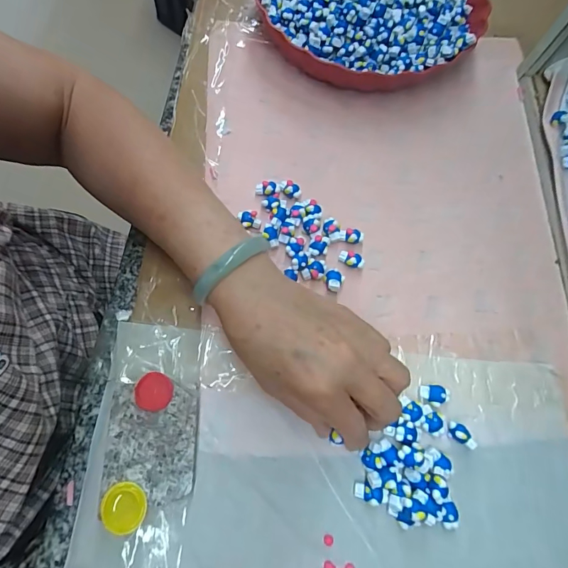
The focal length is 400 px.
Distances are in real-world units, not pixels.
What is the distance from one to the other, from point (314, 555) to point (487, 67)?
1.684 feet

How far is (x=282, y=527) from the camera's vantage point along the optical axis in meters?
0.291

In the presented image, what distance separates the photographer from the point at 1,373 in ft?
0.688

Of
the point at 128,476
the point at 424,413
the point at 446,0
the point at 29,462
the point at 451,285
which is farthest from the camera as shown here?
the point at 446,0

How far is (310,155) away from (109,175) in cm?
19.2

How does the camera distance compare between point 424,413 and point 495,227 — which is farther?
point 495,227

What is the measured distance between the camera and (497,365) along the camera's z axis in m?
0.346

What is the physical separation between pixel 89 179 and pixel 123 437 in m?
0.204

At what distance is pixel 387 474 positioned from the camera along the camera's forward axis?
0.968 ft

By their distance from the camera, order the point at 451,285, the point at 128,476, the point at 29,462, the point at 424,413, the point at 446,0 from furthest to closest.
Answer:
the point at 446,0 > the point at 451,285 > the point at 424,413 > the point at 128,476 > the point at 29,462

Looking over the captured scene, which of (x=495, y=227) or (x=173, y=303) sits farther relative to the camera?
(x=495, y=227)

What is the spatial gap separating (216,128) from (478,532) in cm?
39.1

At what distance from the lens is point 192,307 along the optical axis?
1.084ft

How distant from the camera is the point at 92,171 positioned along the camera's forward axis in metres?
0.307

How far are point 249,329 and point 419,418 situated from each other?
152 mm

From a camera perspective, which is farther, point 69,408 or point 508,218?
point 508,218

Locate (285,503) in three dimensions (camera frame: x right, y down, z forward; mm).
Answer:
(-1, 152, 295)

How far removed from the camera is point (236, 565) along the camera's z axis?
280mm

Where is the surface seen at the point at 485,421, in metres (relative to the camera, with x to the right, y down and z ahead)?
(0.151, 0.102, 0.331)

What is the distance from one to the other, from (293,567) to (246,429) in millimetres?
90

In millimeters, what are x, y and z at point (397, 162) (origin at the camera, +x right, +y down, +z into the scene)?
(109, -121, 397)

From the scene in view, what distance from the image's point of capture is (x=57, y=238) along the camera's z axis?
382mm

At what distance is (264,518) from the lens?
29.1cm
